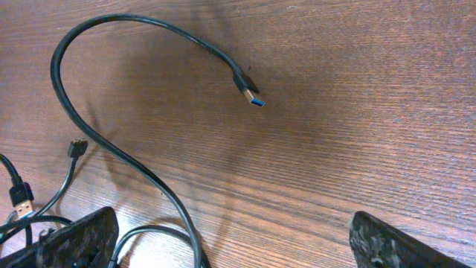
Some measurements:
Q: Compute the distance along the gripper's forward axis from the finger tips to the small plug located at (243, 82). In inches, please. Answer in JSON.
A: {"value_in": 4.7}
